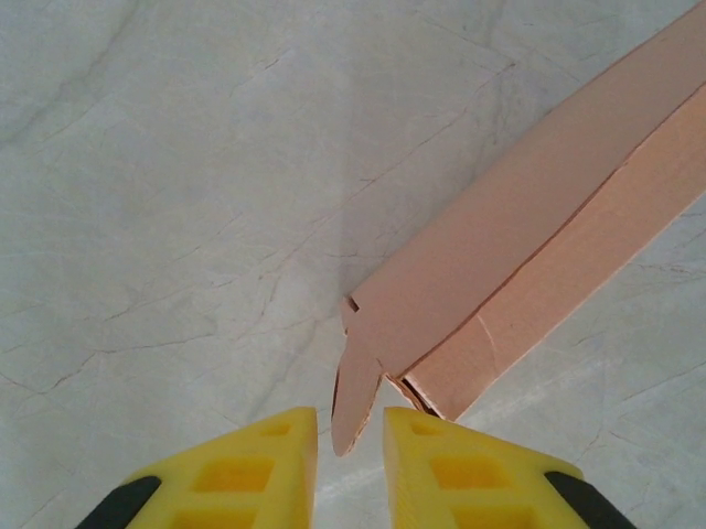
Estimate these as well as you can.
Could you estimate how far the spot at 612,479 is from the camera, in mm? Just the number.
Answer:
225
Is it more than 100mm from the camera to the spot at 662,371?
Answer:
Yep.
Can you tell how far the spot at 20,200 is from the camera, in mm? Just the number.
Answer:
219
